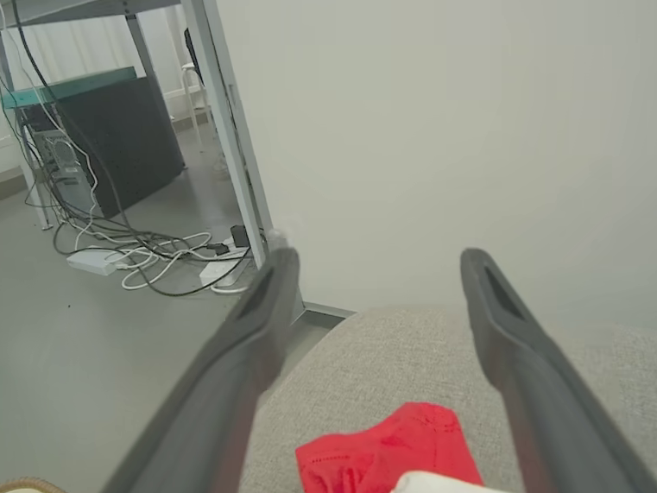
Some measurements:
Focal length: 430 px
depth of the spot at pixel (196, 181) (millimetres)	1917
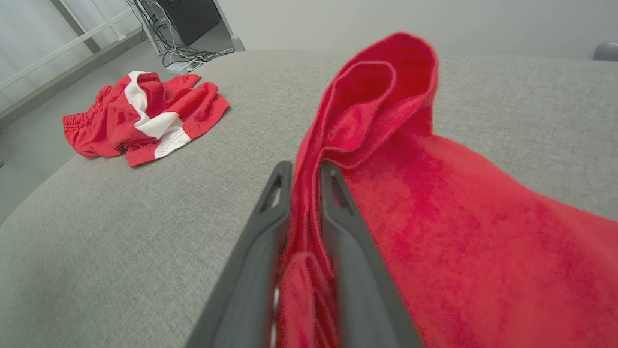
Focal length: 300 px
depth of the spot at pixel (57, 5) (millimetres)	2219
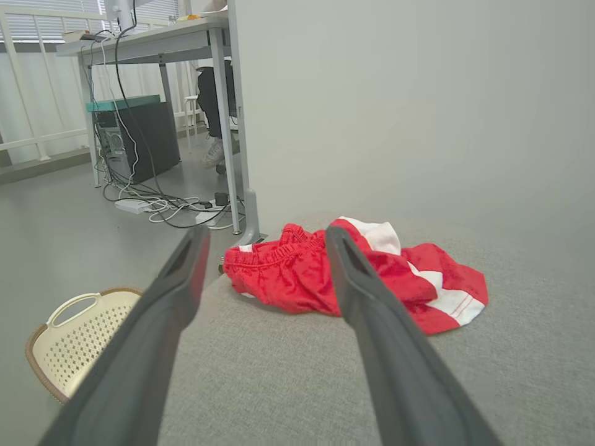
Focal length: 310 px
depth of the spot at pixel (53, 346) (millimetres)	637
